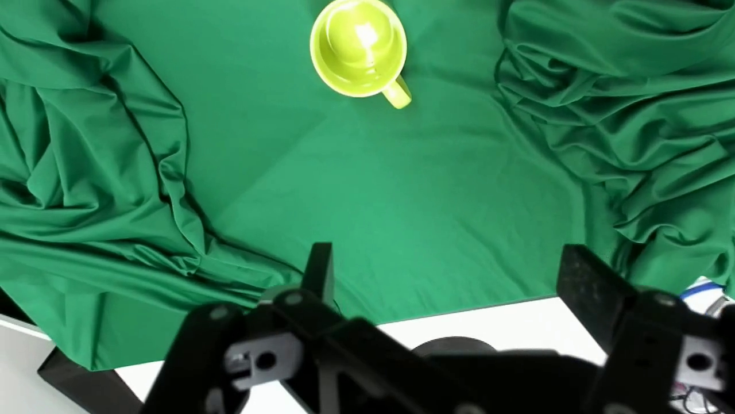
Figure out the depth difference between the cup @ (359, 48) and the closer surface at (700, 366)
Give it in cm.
My estimate is 34.9 cm.

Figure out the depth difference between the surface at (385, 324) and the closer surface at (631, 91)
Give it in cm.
My estimate is 26.1 cm.

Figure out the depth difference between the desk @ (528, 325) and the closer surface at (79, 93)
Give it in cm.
My estimate is 26.6 cm.

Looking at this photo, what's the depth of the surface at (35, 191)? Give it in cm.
49.5 cm.

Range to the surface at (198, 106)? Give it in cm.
Maybe 49.7 cm.

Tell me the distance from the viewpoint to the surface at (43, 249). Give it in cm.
About 54.9 cm.

